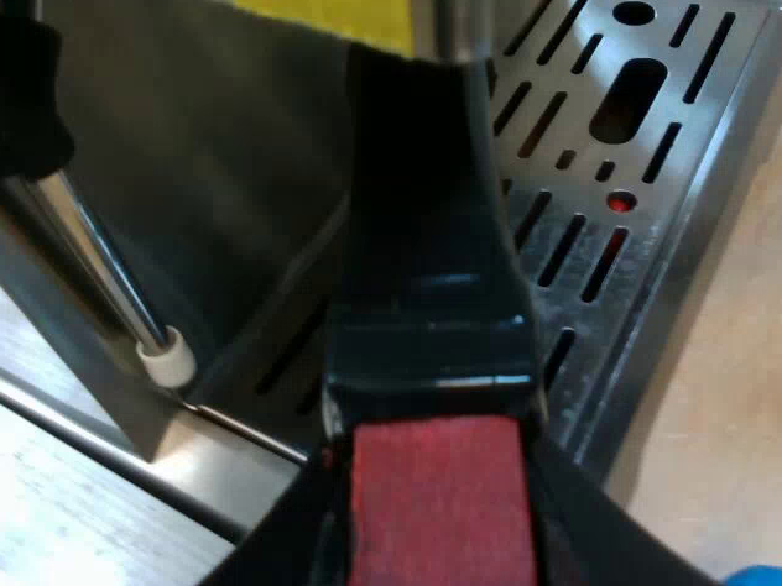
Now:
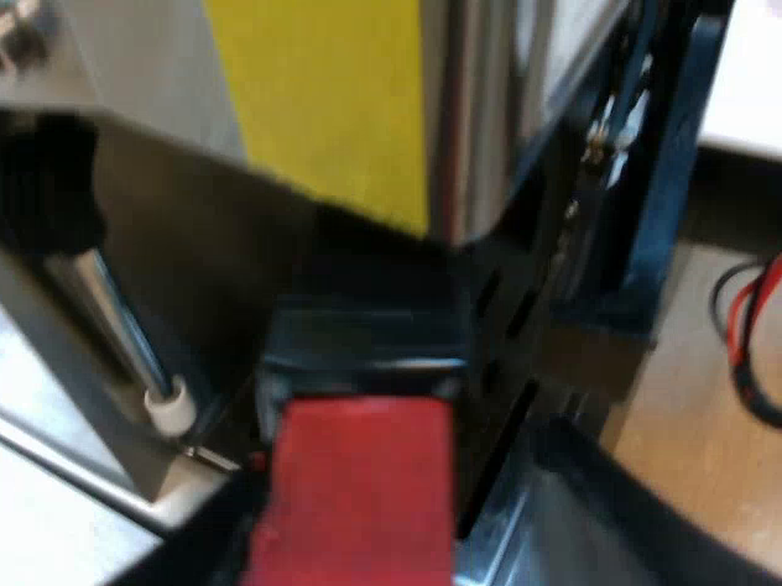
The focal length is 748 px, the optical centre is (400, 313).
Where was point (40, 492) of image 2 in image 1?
[38, 454]
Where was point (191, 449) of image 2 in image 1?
[194, 404]
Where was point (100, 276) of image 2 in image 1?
[72, 204]
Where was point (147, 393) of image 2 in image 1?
[141, 343]
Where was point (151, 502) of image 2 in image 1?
[150, 459]
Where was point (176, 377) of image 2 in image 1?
[170, 323]
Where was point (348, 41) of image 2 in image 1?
out of view
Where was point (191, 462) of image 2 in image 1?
[195, 420]
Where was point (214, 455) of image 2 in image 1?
[219, 412]
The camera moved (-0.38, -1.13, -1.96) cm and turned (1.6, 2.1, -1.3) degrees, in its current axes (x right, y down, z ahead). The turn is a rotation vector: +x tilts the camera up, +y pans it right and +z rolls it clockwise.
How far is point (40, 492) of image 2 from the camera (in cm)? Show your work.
Same point in image 1: (38, 454)
Lens distortion: small
With the camera's turn undone = (38, 454) rotated by (-1.6, -2.1, 1.3) degrees = (-2, 470)
Parallax in x = -2 − 40 = -42 px
Pixels from centre = -2 − 400 = -402 px
Depth = (focal length × move right − pixels from centre × move ahead) / parallax = (748 × (-0.38) − (-402) × (-1.96)) / (-42) = (-284.24 − 787.92) / (-42) = -1072.16 / (-42) = 25.5 cm
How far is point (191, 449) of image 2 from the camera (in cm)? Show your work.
Same point in image 1: (194, 404)
Lens distortion: small
With the camera's turn undone = (194, 404) rotated by (-1.6, -2.1, 1.3) degrees = (161, 421)
Parallax in x = 161 − 191 = -30 px
Pixels from centre = 161 − 400 = -239 px
Depth = (focal length × move right − pixels from centre × move ahead) / parallax = (748 × (-0.38) − (-239) × (-1.96)) / (-30) = (-284.24 − 468.44) / (-30) = -752.68 / (-30) = 25.1 cm
